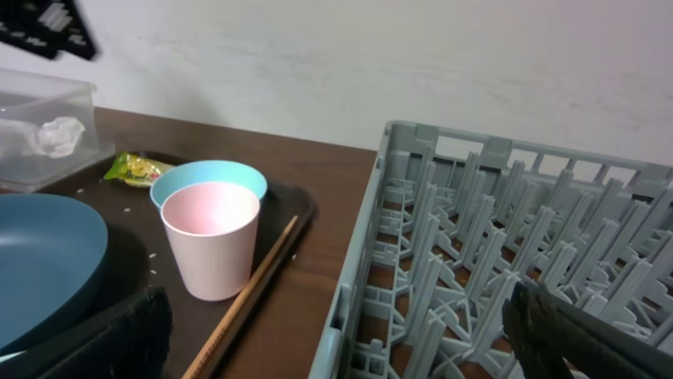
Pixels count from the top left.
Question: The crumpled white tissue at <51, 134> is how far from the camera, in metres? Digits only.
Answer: 0.406

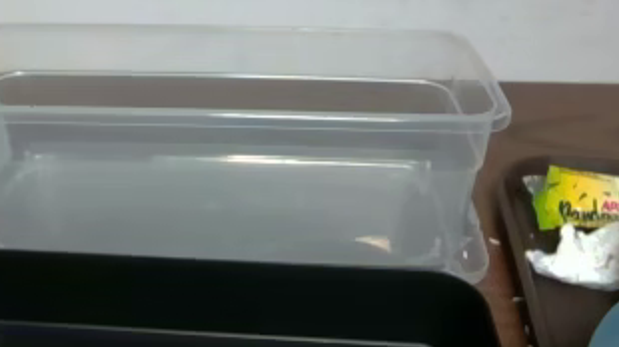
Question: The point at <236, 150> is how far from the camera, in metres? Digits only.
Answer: 0.339

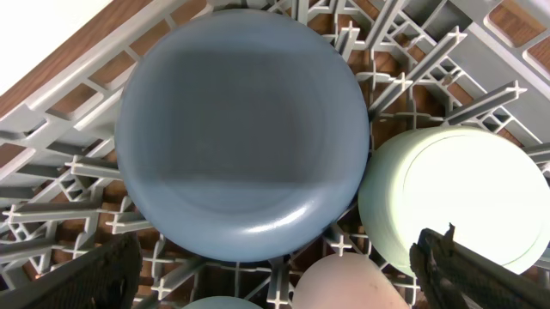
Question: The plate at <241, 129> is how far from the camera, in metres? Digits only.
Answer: 0.180

